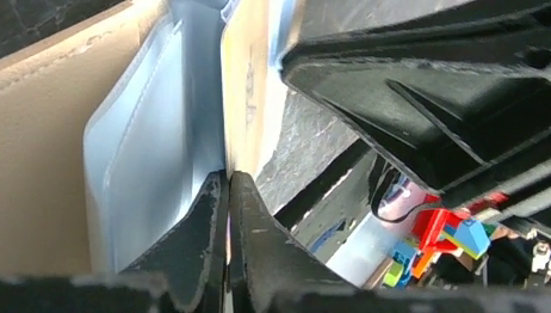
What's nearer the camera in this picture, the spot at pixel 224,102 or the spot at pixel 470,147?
The spot at pixel 224,102.
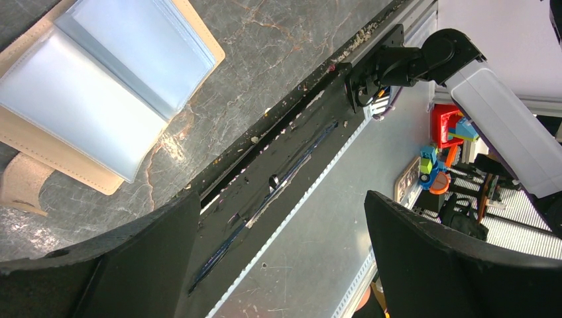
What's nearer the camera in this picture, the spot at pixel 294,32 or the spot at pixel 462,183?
The spot at pixel 294,32.
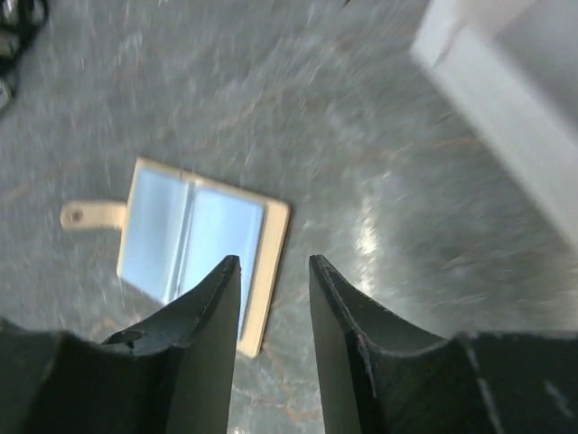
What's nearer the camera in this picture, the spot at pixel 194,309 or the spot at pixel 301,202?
The spot at pixel 194,309.
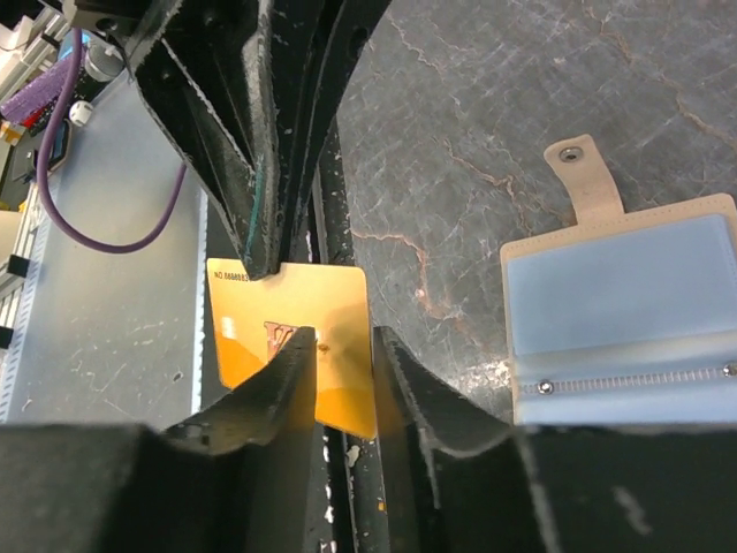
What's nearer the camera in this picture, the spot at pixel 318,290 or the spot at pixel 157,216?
The spot at pixel 318,290.
